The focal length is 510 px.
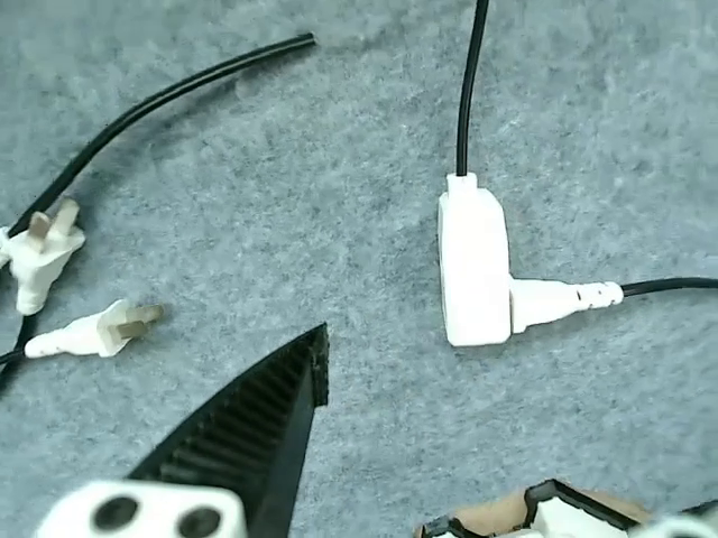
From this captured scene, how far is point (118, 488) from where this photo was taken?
0.075m

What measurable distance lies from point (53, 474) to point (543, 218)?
24.6 centimetres

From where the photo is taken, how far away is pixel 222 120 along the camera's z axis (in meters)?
0.169

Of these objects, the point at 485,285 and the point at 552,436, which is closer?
the point at 485,285

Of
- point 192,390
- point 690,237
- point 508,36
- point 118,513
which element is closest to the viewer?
point 118,513

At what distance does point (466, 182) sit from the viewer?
0.541 ft

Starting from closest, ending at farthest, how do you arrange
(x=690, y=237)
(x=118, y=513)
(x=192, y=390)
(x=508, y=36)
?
(x=118, y=513)
(x=508, y=36)
(x=690, y=237)
(x=192, y=390)

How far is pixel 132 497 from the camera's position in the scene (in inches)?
2.91

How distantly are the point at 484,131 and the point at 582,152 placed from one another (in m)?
0.035

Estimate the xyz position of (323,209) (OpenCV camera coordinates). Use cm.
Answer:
(-1.3, -2.2, 18.1)

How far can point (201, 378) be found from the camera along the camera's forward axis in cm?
21.3

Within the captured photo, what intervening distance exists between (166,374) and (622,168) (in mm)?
192

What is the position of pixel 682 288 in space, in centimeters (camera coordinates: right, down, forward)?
(12.4, 0.7, 19.4)

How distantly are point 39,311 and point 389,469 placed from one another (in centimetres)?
16.4

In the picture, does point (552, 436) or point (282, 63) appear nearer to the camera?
point (282, 63)

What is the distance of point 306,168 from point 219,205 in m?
0.035

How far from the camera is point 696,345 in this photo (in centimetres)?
20.6

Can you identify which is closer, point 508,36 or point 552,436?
point 508,36

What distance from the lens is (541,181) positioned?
0.581ft

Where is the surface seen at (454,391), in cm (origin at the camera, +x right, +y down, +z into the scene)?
(4.1, 5.2, 21.6)

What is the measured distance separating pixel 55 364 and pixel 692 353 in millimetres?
262

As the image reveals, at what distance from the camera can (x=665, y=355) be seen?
20.8cm

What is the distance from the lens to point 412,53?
0.161 m
